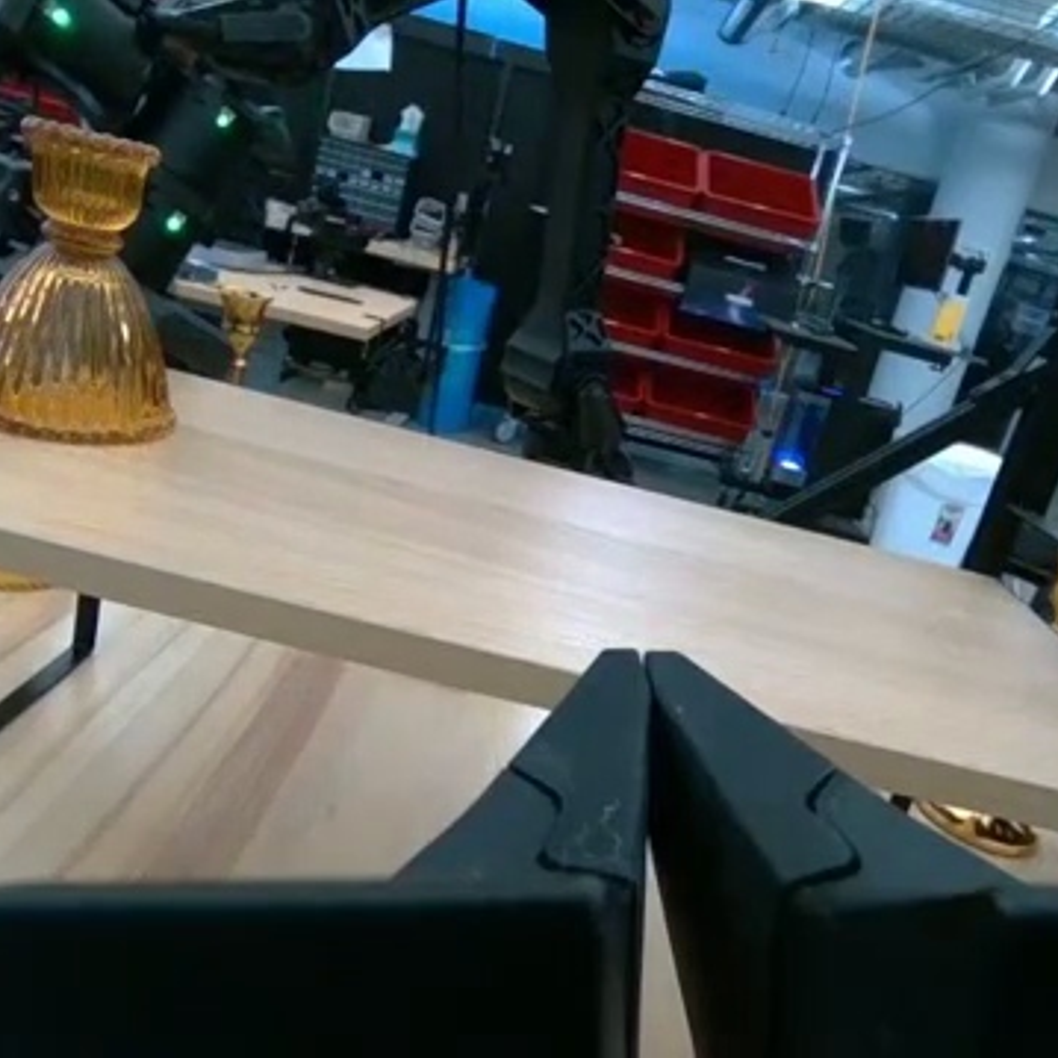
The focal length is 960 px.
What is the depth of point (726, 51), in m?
3.77
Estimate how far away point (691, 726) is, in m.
0.08
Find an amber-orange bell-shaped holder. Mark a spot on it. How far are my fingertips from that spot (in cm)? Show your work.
Where the fingertips would meet: pixel (647, 703), depth ≈ 11.0 cm
Amber-orange bell-shaped holder: pixel (63, 361), depth ≈ 28.9 cm
Forward = object depth − fingertip depth = 28.9 − 11.0 = 17.9 cm
Right of the fingertips ≈ -16.1 cm
Down from the fingertips ≈ -7.3 cm
Distance = √(forward² + right² + down²) = √(17.9² + (-16.1)² + (-7.3)²) = 25.2 cm
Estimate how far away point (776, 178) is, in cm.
396.9
